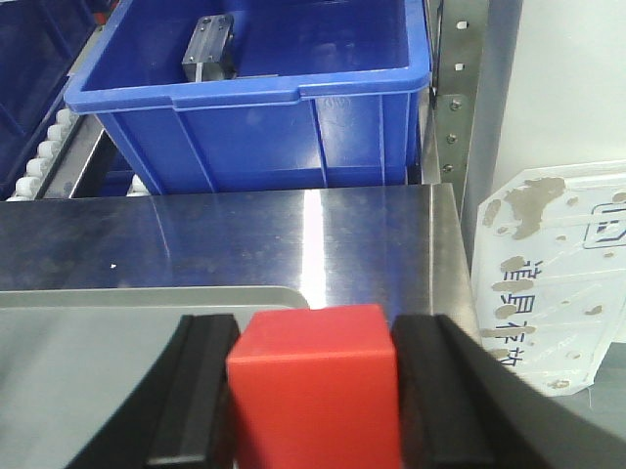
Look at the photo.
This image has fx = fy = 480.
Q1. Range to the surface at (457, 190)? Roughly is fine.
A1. ~72 centimetres

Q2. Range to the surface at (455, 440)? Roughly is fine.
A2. ~7 centimetres

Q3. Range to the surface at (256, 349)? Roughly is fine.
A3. ~10 centimetres

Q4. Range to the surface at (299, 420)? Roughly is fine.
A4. ~10 centimetres

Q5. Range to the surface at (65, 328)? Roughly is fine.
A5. ~44 centimetres

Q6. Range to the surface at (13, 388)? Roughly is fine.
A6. ~41 centimetres

